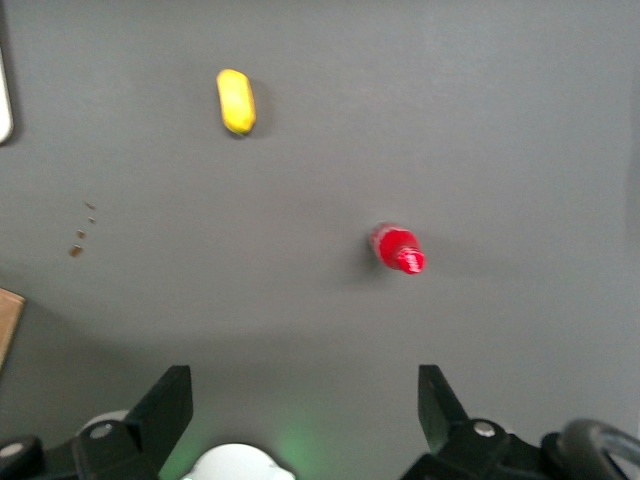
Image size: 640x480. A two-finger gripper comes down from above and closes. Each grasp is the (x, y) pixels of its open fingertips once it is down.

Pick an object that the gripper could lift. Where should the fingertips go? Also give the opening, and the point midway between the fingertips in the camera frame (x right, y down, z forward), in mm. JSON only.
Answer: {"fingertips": [[376, 251], [434, 258]], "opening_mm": 66, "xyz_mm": [90, 16, 429]}

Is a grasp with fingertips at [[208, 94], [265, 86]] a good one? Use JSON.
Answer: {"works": true}

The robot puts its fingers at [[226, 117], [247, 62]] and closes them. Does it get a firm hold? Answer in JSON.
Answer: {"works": false, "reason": "finger_hits_object"}

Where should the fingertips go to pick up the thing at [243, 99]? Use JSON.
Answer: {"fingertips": [[218, 105], [260, 101]]}

